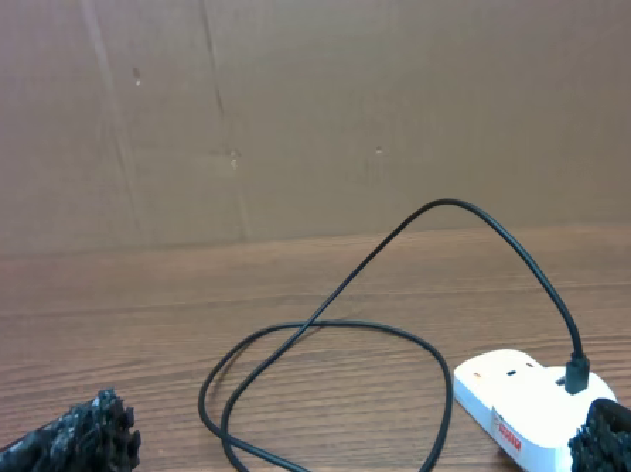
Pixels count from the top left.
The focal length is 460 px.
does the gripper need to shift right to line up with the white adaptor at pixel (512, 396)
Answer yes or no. Yes
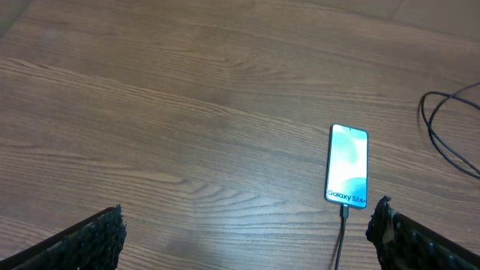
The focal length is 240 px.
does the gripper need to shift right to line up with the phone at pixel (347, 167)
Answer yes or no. Yes
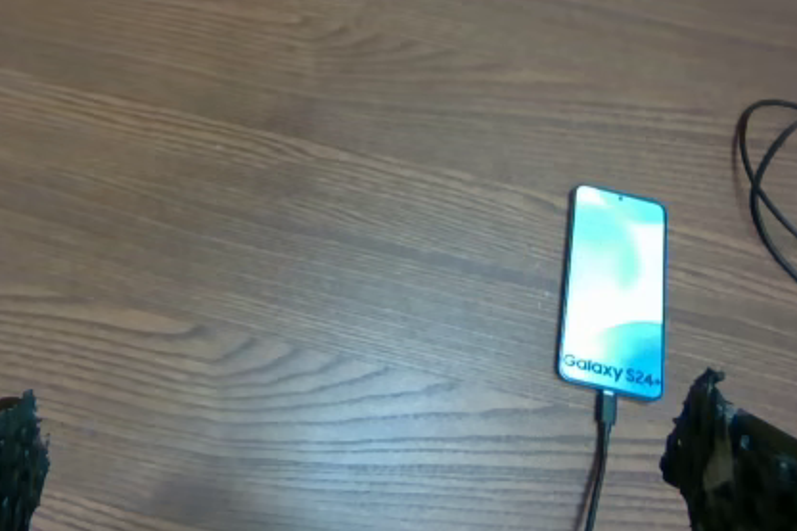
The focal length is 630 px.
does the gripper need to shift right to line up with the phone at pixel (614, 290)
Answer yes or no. Yes
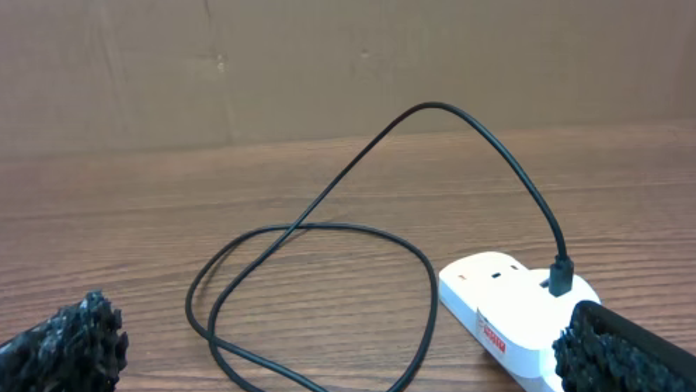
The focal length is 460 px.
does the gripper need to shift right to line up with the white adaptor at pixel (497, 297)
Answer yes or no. Yes
